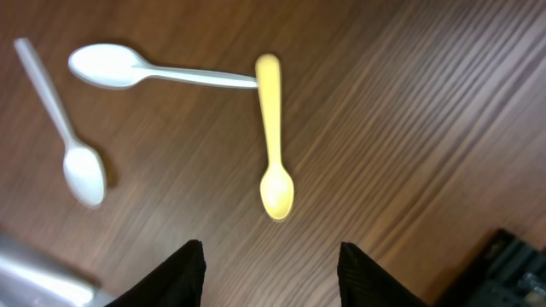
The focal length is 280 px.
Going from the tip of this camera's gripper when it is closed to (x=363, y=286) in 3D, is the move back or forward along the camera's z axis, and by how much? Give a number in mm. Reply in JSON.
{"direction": "back", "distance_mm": 25}

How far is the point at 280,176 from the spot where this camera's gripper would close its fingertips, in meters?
0.18

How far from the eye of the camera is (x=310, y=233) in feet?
0.97

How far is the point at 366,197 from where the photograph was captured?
28.9 cm

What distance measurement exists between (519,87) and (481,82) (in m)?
0.04

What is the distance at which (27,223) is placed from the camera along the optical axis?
11.38 inches

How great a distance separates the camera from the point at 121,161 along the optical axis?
0.914 ft

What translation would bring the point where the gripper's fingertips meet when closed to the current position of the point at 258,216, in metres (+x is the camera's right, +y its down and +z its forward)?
(-0.013, 0.032, 0.196)

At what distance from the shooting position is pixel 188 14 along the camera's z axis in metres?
0.25

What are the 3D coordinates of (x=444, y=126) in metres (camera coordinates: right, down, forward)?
(0.175, -0.026, 0.276)

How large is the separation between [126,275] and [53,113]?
0.607 feet

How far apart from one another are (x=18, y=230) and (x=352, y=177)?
1.169 feet

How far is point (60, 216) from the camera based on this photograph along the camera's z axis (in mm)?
288

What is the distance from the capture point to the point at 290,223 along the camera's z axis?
0.29 meters

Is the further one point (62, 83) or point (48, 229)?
point (48, 229)

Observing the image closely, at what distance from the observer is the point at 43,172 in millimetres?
279

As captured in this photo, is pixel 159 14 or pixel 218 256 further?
pixel 218 256

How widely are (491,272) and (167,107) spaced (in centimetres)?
37.3

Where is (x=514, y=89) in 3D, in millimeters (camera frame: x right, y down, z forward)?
(241, -63, 270)

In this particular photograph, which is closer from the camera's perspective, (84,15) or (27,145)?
(84,15)

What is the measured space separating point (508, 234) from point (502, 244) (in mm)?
12

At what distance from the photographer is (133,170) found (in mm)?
280

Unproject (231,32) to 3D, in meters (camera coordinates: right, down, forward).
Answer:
(-0.036, -0.112, 0.258)

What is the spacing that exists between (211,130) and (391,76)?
0.601ft

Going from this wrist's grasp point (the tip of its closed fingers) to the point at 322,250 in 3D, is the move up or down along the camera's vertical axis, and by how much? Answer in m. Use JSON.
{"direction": "down", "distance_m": 0.071}
